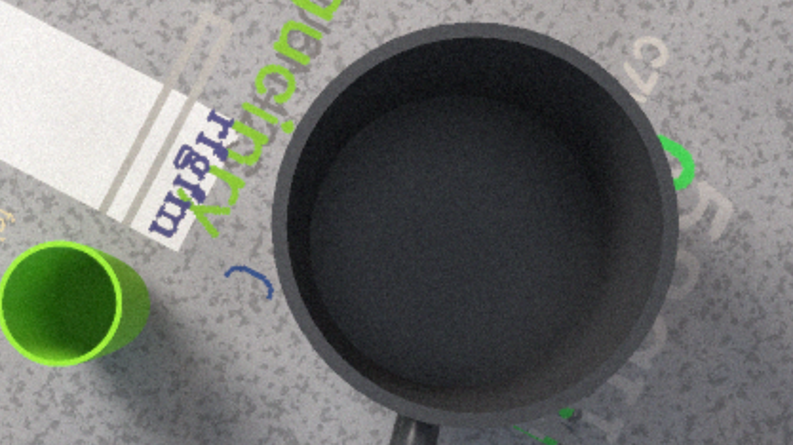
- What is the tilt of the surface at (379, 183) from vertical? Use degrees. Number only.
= 90
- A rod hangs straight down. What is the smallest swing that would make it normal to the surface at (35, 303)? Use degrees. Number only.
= 87
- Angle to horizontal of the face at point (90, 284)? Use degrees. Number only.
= 0
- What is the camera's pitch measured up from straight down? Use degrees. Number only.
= 4
